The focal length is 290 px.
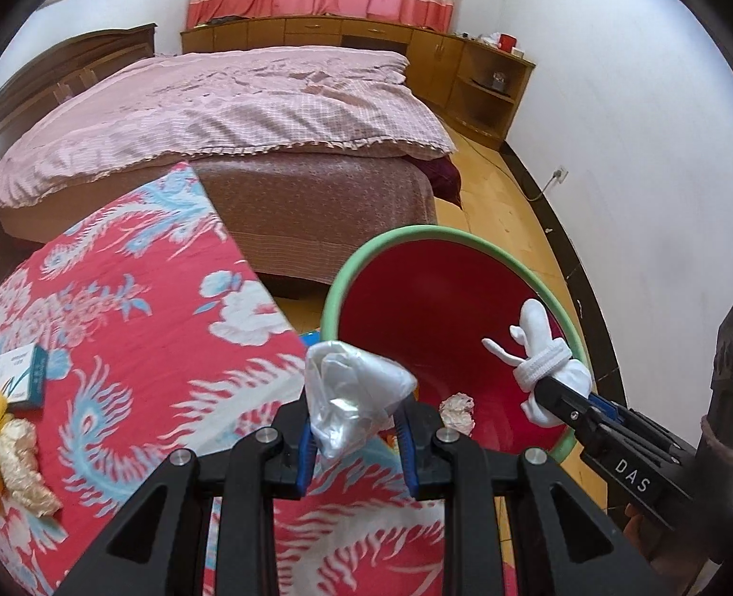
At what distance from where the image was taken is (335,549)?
10.6 cm

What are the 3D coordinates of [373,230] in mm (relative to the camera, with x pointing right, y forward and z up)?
(14, 589, 139)

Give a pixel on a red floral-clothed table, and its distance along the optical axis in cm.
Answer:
(141, 333), 15.7 cm

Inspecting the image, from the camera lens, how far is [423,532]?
0.12 meters

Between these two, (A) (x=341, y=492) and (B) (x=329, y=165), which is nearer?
(A) (x=341, y=492)

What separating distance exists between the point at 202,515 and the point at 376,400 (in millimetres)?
65

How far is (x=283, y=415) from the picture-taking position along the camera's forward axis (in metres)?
0.09

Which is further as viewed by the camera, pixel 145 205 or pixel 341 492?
pixel 145 205

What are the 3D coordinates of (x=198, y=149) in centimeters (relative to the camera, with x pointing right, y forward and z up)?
(-34.7, 48.2, 31.2)

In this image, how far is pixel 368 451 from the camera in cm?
14.0

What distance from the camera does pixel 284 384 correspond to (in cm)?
15.7

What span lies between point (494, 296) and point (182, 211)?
0.34m

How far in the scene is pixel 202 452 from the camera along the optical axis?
0.12m

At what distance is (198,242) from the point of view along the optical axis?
0.21 m

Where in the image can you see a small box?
[20,377]

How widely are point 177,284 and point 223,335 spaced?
6.3 centimetres

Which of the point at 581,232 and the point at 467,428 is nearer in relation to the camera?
the point at 467,428

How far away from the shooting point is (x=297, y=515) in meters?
0.12

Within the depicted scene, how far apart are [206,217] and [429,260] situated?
22.2 centimetres
